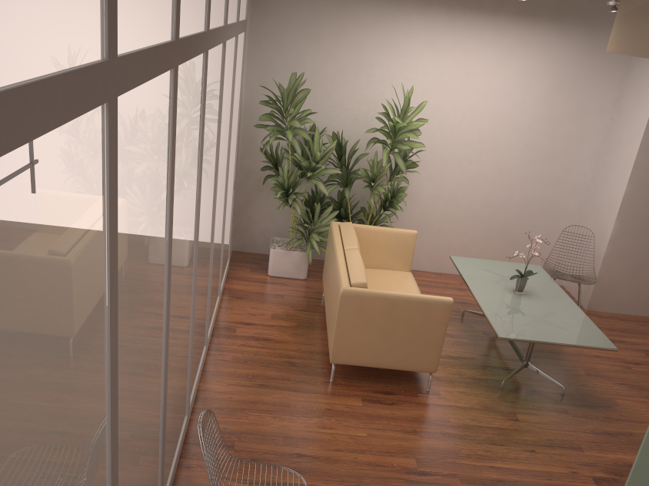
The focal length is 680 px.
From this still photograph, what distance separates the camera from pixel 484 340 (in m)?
6.45

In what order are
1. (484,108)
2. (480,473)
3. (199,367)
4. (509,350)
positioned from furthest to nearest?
(484,108)
(509,350)
(199,367)
(480,473)

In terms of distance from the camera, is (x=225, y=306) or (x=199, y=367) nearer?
(x=199, y=367)

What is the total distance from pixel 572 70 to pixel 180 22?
5689mm

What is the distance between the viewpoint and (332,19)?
7.21 metres

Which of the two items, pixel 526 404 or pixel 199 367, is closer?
pixel 199 367

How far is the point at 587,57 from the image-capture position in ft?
24.4

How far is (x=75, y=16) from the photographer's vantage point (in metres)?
1.47

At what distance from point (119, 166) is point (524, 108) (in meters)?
6.35

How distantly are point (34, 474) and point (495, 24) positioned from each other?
272 inches

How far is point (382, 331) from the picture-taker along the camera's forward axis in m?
5.19

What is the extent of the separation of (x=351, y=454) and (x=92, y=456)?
110 inches

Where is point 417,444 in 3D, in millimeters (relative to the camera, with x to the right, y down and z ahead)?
(653, 1405, 4627)

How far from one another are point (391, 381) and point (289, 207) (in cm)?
296

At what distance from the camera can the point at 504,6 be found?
7.25 m

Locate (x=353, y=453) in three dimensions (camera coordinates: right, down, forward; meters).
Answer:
(0.20, 1.41, 4.43)

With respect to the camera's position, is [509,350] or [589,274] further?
[589,274]

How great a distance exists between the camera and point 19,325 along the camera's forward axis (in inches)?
48.8

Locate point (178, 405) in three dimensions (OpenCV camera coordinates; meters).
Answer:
(-0.86, 0.95, 3.88)

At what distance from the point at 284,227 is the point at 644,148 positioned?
3.79 metres

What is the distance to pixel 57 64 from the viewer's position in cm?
137

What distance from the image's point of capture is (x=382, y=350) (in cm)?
524

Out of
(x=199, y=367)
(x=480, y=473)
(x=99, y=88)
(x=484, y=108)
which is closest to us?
(x=99, y=88)
